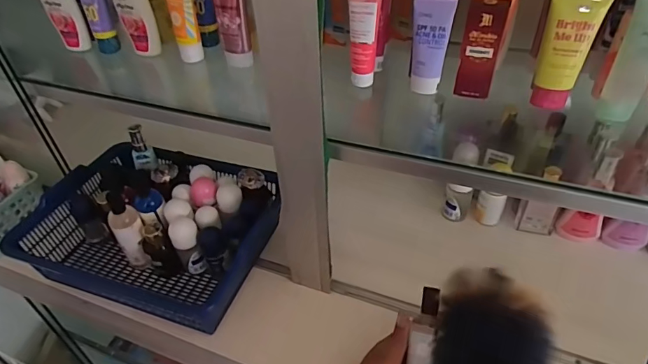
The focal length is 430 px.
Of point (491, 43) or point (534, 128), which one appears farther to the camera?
point (534, 128)

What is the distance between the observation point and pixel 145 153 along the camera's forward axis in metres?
0.689

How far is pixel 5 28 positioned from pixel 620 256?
148.0 cm

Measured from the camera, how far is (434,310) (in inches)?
18.85

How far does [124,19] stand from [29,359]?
123.9 cm

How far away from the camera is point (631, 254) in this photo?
2.335 feet

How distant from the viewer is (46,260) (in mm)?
625

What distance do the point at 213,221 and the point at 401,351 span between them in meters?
0.310

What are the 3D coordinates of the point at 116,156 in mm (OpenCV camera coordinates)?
(-363, -45, 741)

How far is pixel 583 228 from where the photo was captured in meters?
0.645

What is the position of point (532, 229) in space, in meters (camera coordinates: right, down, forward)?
(0.320, 0.073, 0.681)

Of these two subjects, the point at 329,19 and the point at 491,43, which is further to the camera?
the point at 329,19

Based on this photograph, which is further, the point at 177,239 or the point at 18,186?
the point at 18,186

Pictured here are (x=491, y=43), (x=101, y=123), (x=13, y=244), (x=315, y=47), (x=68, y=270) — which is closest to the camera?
(x=315, y=47)

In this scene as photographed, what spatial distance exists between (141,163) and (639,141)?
74.8 centimetres

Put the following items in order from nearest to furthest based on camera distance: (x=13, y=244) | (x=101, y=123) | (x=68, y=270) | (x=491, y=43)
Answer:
1. (x=491, y=43)
2. (x=13, y=244)
3. (x=68, y=270)
4. (x=101, y=123)

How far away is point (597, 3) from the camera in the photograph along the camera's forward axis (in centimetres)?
43.4

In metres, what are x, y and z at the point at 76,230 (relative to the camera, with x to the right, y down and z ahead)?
(-0.393, 0.078, 0.671)

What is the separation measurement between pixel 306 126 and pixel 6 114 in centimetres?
79.9

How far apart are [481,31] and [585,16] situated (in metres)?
0.094

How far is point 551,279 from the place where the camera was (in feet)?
2.465

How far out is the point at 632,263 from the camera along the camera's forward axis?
71.1 centimetres

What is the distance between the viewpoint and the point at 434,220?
0.779 meters
